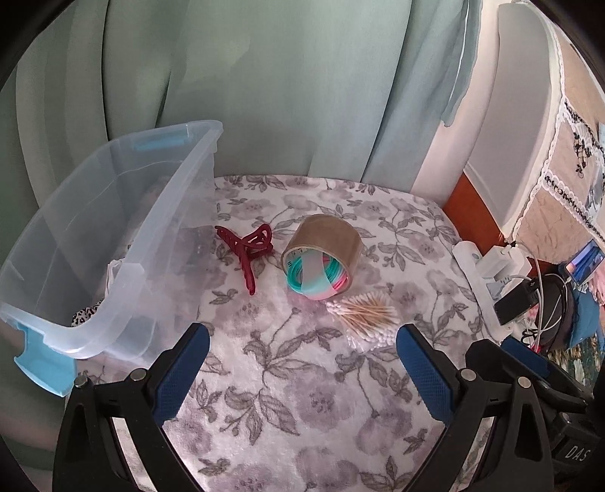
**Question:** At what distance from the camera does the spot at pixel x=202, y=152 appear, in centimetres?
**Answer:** 18.7 cm

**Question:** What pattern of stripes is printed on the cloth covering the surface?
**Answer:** The cloth isn't striped; it has a floral pattern of flowers and leaves.

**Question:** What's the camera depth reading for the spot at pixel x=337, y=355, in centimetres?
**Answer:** 23.6 cm

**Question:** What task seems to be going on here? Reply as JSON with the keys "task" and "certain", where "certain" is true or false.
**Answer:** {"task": "picking up small items, perhaps to put them in the plastic bin", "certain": false}

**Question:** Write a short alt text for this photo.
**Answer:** A gripper reaches over a floral-covered surface holding small household items and a clear plastic bin, with a pale green curtain behind.

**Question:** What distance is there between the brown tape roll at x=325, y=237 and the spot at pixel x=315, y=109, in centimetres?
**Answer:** 23.7 cm

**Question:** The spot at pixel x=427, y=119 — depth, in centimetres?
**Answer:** 32.4 cm

